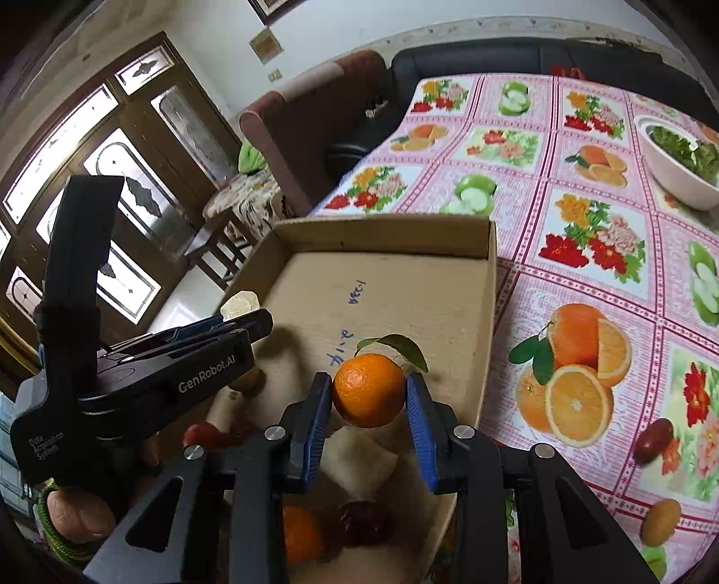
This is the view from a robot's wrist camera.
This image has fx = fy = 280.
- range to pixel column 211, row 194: 99 in
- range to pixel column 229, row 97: 80 in
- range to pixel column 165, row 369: 3 in
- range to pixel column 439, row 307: 7 in
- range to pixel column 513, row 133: 10 in
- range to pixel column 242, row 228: 66 in
